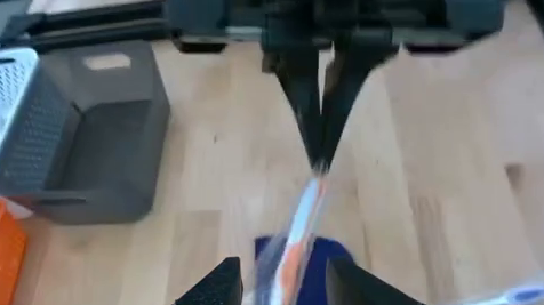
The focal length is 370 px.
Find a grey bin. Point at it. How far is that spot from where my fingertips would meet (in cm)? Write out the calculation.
Where the fingertips would meet: at (280, 269), depth ≈ 11.0 cm
Grey bin: at (110, 193), depth ≈ 33.1 cm
Forward = object depth − fingertip depth = 33.1 − 11.0 = 22.1 cm
Right of the fingertips ≈ -13.2 cm
Down from the fingertips ≈ -2.9 cm
Straight-line distance = √(forward² + right² + down²) = √(22.1² + (-13.2)² + (-2.9)²) = 25.9 cm
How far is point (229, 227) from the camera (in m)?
0.371
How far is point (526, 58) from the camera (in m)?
0.412
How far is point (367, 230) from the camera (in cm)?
34.6
